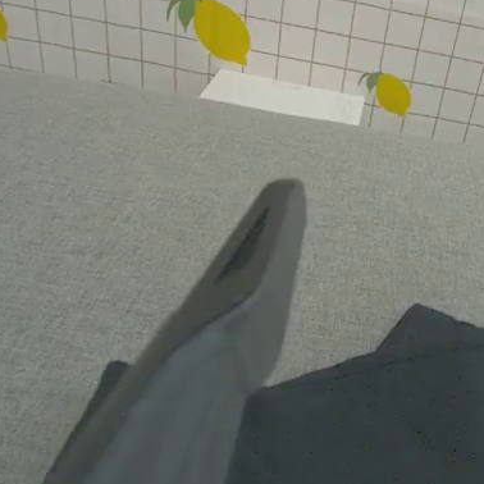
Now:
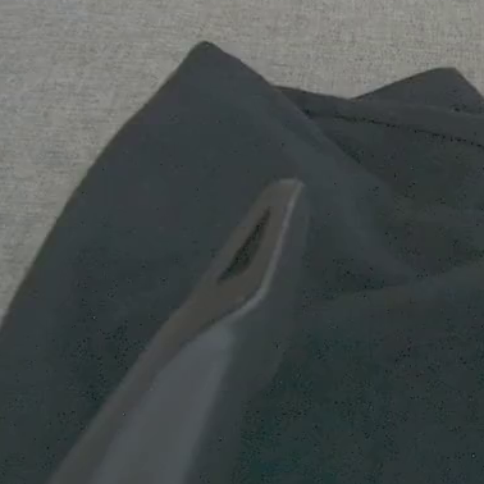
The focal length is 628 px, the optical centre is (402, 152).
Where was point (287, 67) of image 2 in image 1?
hidden
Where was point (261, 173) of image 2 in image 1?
hidden
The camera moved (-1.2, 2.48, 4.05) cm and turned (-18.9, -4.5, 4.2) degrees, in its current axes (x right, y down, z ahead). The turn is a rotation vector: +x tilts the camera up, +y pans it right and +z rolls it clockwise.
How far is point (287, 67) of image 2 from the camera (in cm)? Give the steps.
In image 1: hidden, so can't triangulate
Estimated depth ≈ 20.7 cm
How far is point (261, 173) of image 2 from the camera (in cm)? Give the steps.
In image 1: hidden, so can't triangulate
Estimated depth ≈ 16.6 cm
